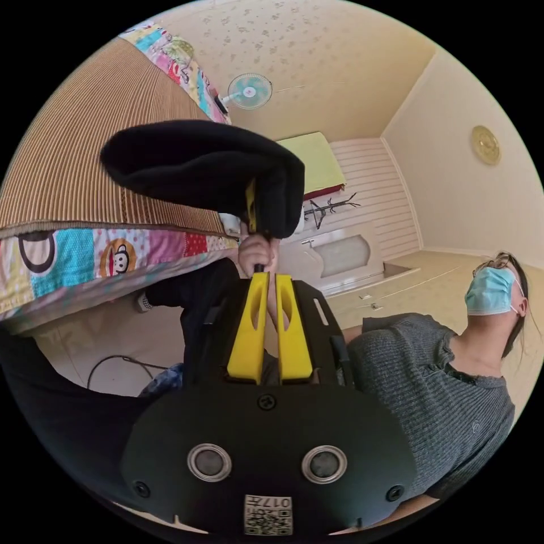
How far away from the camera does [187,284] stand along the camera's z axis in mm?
595

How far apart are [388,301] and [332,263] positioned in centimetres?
160.0

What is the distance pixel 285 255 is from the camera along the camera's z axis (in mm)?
2891

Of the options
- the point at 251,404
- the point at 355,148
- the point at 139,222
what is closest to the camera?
the point at 251,404

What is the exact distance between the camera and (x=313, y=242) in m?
2.791

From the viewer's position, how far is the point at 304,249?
2834 millimetres

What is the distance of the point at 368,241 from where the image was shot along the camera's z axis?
2736 mm

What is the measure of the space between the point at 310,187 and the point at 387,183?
1.735 m

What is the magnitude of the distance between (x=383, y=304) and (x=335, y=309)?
1.694ft

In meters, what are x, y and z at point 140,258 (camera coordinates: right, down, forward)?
(-0.278, -0.040, 0.262)

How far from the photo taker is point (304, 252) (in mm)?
2856

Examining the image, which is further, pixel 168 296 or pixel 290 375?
pixel 168 296

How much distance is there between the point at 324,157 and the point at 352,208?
1.031m

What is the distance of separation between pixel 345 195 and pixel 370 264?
141.3 centimetres

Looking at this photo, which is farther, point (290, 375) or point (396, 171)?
point (396, 171)

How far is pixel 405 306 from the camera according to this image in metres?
1.188

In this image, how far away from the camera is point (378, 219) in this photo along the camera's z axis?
260.4 cm

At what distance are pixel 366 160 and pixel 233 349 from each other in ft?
12.047

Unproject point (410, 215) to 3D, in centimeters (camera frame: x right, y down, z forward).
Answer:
(286.4, -131.6, 246.9)

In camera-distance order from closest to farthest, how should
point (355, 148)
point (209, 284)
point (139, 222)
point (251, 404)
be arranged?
point (251, 404), point (139, 222), point (209, 284), point (355, 148)

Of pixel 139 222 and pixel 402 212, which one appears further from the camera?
pixel 402 212

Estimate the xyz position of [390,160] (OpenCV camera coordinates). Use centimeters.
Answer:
(236.1, -239.2, 219.1)

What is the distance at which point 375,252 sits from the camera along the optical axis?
278.6 centimetres
